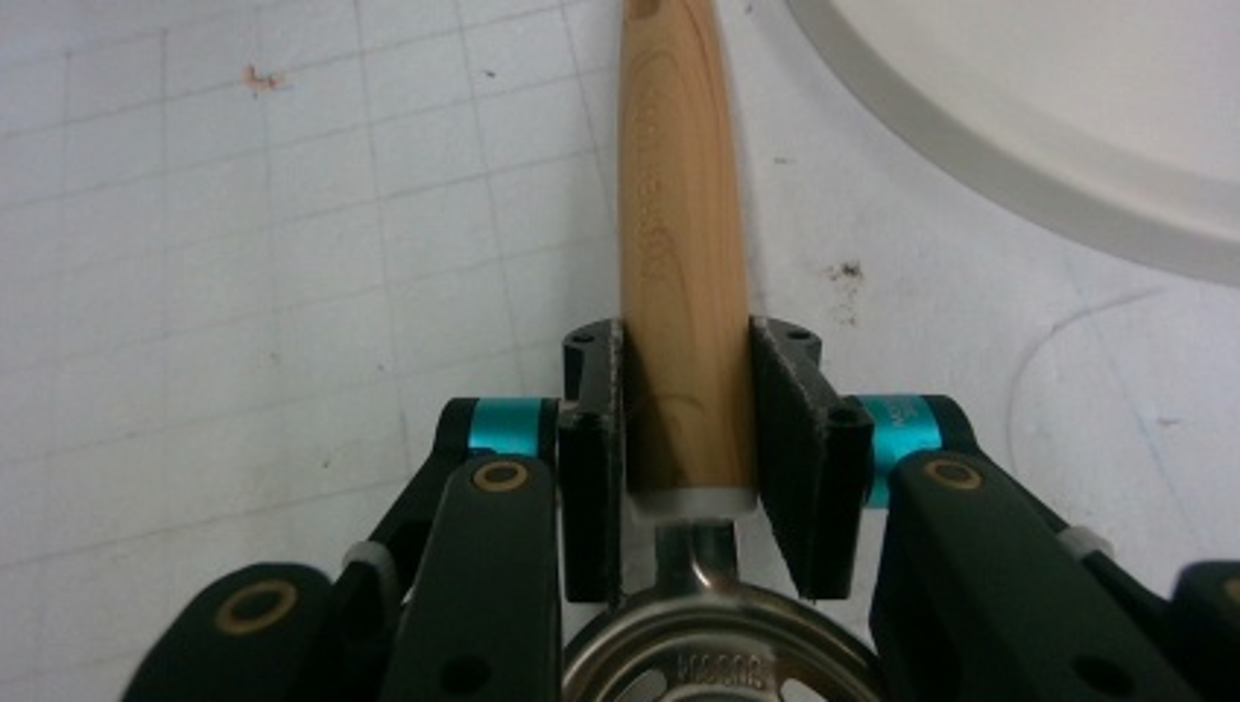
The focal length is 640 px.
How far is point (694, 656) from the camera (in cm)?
7.7
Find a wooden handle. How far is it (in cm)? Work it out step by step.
Position in the image: (682, 261)
Endpoints: (625, 260), (742, 255)
Size in pixels = sqrt((742 - 625)^2 + (260 - 255)^2) = 117 px
True size: about 1.7 cm
Depth = focal length * true size / size in pixels = 640 * 1.7 / 117 = 9.3 cm
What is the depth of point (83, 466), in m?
0.123
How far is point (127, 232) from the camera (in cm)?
13.7
